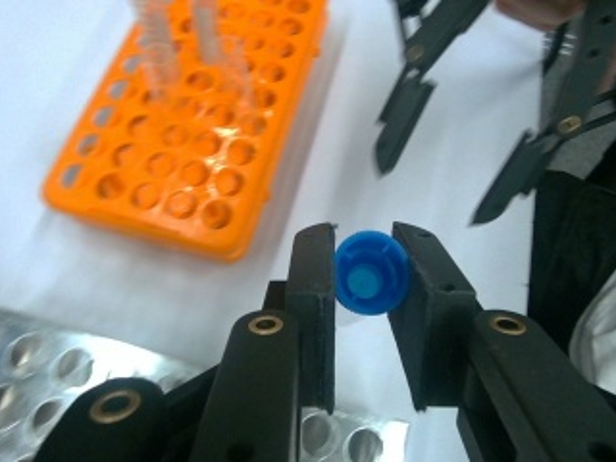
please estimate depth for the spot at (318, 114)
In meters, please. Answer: That's 0.338 meters.
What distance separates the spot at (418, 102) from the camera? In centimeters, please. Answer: Around 16.2 centimeters.
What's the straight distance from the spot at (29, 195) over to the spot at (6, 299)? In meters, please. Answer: They're about 0.074 meters apart.
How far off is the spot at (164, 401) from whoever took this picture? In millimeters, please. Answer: 60 millimeters from the camera.
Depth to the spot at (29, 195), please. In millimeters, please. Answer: Roughly 303 millimeters from the viewpoint.
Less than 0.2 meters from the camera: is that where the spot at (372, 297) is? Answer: yes
